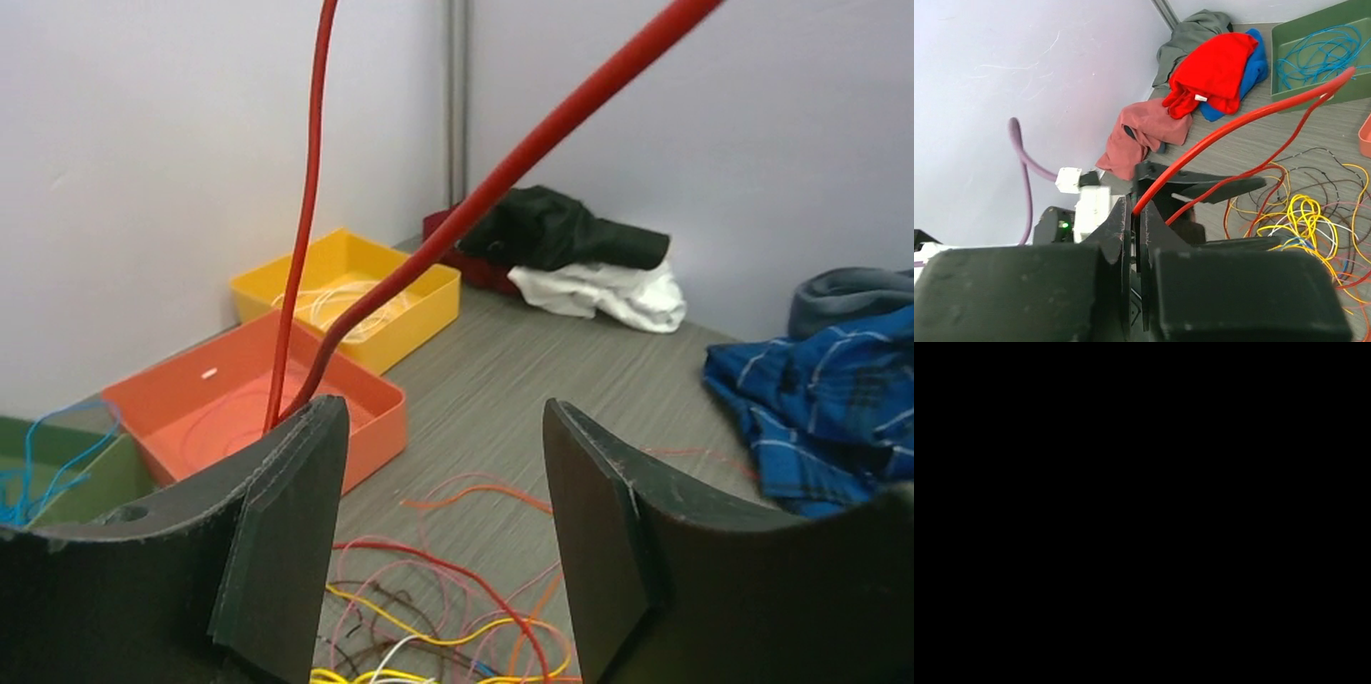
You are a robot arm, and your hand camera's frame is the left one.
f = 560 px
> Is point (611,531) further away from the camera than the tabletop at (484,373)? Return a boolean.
False
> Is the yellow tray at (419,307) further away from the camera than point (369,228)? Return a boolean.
False
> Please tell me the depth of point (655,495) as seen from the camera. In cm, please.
8.1 centimetres.
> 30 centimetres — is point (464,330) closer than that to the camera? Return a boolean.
False
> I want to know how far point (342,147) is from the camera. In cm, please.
Point (342,147) sits about 70.0 centimetres away.
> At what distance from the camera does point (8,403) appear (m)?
0.515 metres.
